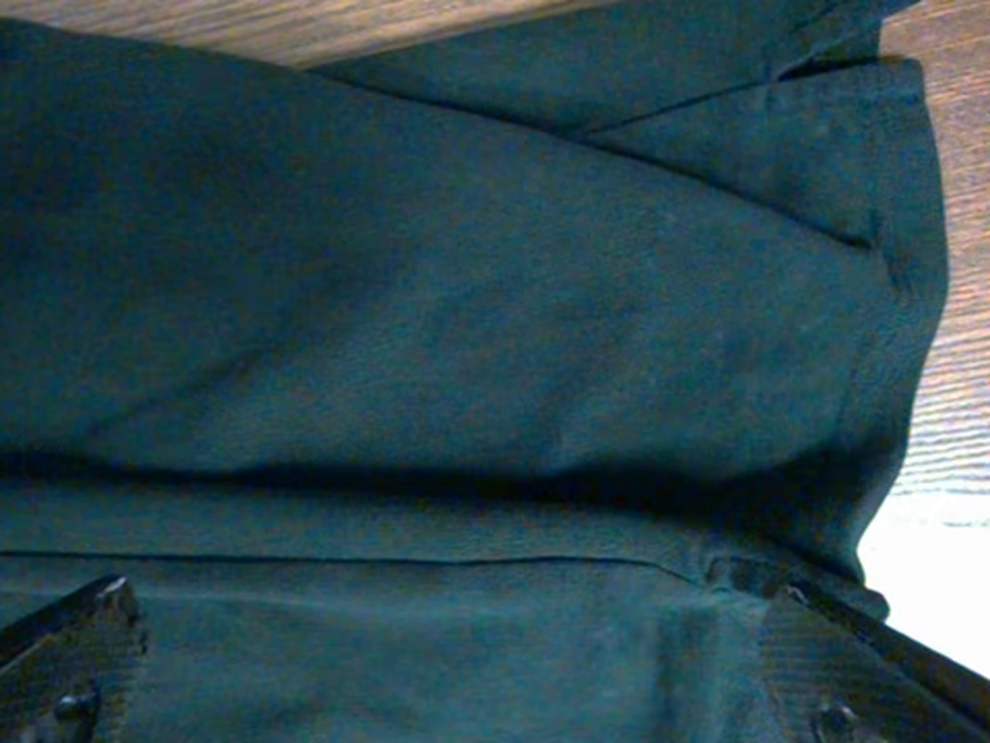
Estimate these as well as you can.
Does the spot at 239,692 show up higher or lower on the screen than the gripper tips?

lower

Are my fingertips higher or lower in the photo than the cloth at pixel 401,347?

lower

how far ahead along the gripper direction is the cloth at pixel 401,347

0.119 m

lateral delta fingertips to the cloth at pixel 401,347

left 0.016 m

